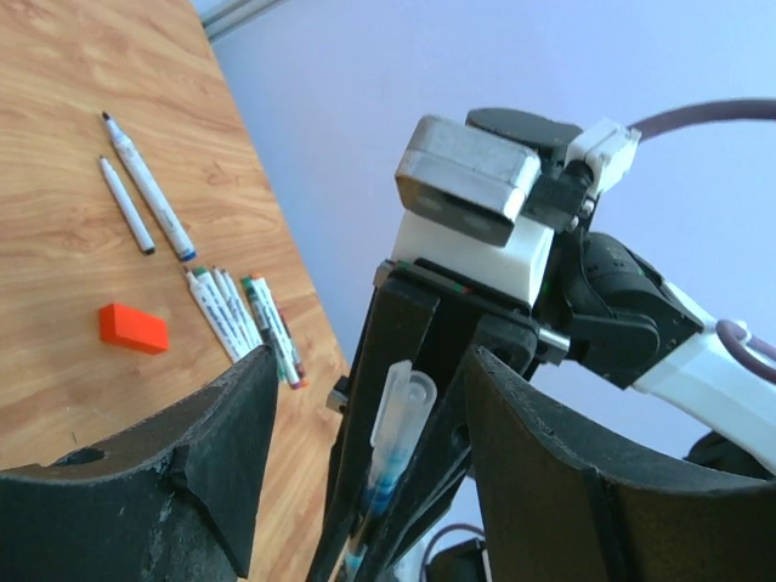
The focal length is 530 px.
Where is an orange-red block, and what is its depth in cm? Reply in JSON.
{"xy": [134, 329], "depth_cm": 36.2}
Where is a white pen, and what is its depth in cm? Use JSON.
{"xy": [134, 162], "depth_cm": 43.9}
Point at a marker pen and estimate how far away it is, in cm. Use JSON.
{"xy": [202, 272], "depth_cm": 47.9}
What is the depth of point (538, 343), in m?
0.199
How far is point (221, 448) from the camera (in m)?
0.091
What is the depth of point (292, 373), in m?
0.570
